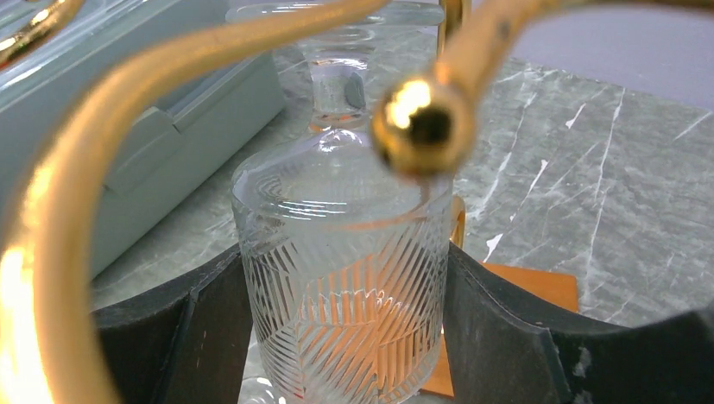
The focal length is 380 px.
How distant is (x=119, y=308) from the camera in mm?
81

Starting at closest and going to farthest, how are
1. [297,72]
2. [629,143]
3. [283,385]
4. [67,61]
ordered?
[283,385] < [67,61] < [629,143] < [297,72]

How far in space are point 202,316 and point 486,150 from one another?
414mm

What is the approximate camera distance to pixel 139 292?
0.426m

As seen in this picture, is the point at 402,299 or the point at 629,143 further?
the point at 629,143

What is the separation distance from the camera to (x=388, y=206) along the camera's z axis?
0.095m

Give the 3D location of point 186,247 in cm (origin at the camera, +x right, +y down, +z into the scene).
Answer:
(-20.2, 5.4, 44.7)

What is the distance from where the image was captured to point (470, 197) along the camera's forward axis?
0.416 metres

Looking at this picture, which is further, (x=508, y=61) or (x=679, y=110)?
(x=508, y=61)

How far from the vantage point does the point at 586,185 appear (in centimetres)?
39.8

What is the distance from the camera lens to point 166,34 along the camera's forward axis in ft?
1.274

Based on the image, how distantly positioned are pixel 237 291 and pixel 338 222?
0.157 feet

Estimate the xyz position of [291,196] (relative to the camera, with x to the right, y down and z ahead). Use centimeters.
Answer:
(-1.7, -0.1, 9.7)

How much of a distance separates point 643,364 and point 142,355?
0.078 metres

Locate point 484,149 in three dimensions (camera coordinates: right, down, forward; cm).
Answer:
(15.5, -6.3, 44.9)

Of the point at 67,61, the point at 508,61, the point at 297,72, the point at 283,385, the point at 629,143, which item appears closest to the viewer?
the point at 283,385

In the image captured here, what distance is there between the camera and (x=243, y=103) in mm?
478

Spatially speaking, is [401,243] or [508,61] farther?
[508,61]

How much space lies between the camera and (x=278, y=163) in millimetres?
103

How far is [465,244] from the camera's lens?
385mm

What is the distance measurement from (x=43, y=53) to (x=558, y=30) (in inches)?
22.25

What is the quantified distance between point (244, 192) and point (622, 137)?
473mm

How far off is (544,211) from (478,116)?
157 mm
